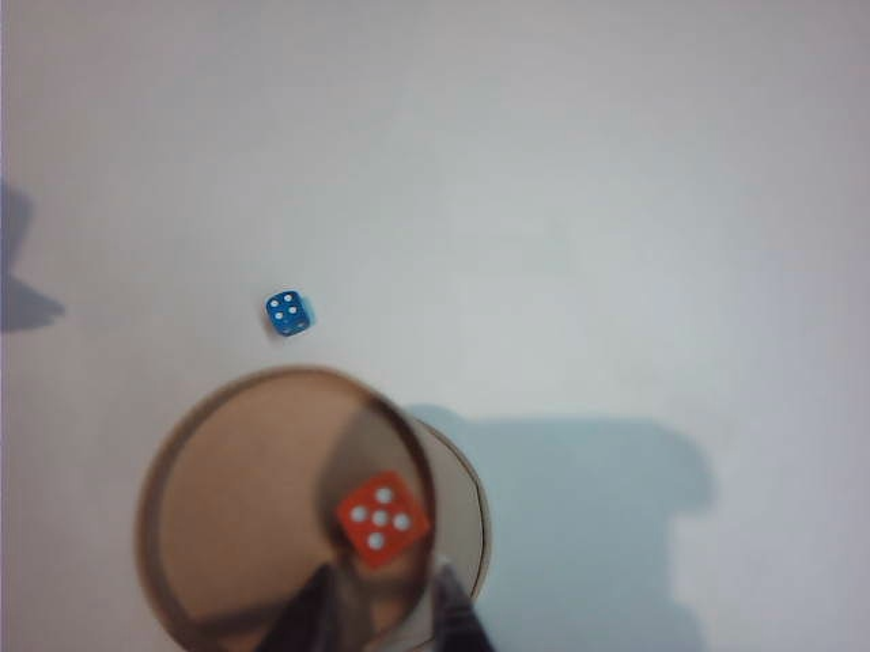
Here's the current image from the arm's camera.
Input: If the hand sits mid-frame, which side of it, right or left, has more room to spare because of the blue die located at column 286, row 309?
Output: Right
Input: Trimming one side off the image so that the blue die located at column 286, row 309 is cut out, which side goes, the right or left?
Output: Left
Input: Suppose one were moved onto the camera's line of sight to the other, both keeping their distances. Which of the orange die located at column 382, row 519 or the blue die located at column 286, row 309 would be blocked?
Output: The blue die
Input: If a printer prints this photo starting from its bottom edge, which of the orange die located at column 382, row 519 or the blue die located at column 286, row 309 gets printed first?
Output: The orange die
